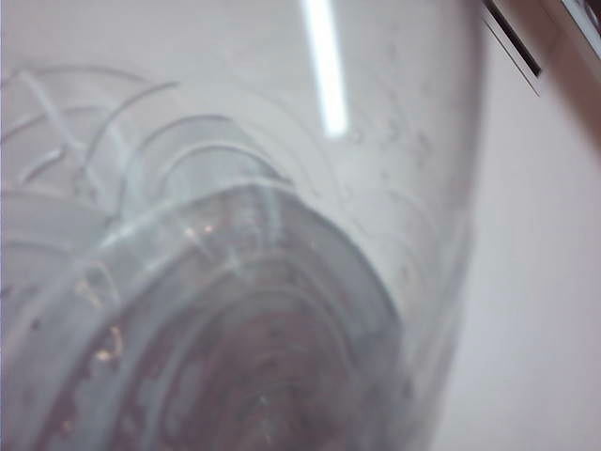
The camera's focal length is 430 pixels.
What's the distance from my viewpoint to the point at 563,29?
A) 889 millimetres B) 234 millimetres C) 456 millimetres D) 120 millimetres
C)
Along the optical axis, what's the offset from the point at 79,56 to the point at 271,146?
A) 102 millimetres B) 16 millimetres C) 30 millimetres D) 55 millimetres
D)
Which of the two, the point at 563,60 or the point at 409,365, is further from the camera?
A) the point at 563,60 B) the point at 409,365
A)
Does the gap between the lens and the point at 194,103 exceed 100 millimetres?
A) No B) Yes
B)
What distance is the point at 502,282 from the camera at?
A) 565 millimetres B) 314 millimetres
B)
